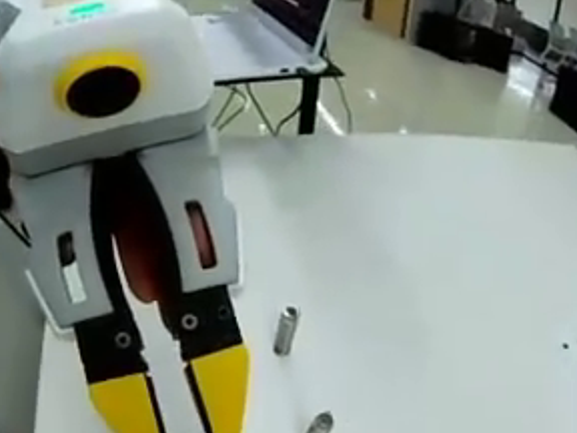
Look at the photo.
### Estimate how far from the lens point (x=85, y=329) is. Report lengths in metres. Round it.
0.13 m

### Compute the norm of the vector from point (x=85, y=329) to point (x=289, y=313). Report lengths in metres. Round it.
0.24 m

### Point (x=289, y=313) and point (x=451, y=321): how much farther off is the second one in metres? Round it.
0.09 m

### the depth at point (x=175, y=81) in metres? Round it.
0.12 m

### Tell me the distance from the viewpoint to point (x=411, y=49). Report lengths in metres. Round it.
4.50 m

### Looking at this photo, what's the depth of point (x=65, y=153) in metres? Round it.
0.13 m

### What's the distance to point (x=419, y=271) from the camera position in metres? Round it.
0.50 m

